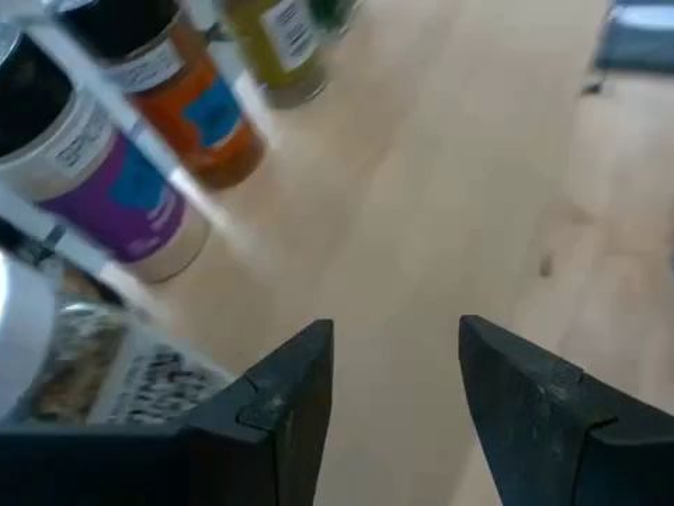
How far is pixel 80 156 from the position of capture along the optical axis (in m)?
0.162

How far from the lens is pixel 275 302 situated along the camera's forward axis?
19.9cm

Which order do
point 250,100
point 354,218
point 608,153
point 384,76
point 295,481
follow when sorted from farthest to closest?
point 608,153 > point 250,100 > point 384,76 > point 354,218 > point 295,481

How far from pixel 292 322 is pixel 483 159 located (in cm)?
11.2

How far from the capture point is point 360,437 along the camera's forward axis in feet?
0.528

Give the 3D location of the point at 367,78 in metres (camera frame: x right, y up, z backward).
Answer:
(0.017, 0.098, -0.255)

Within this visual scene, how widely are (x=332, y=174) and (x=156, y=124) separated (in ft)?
0.274

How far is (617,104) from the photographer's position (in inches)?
14.69

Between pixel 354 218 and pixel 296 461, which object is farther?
pixel 354 218

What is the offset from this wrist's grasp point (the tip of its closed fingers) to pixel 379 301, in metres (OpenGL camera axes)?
(0.004, 0.000, -0.076)

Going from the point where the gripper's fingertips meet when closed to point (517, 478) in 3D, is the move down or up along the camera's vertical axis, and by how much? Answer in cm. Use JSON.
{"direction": "down", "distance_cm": 1.8}

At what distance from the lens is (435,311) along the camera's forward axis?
0.176 meters

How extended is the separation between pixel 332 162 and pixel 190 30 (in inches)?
3.35

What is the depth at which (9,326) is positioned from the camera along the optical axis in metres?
0.078

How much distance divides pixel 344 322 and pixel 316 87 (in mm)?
145

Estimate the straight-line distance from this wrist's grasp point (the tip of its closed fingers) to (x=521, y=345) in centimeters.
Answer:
3.3

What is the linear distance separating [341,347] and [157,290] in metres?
0.100

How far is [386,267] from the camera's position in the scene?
0.192 m

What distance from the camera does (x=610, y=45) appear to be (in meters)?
0.398

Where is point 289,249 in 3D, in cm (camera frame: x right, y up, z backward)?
(-2.2, 0.2, -21.1)

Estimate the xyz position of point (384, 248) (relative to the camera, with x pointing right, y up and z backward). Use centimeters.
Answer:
(2.0, 0.2, -19.7)

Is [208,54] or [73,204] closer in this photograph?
[73,204]

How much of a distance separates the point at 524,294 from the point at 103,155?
272mm

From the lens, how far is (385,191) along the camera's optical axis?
0.212 metres

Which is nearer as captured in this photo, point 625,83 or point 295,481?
point 295,481

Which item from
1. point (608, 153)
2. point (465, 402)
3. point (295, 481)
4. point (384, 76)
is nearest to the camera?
point (295, 481)

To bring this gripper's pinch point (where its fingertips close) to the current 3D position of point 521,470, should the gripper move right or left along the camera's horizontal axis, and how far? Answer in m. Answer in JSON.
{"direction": "right", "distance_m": 0.017}
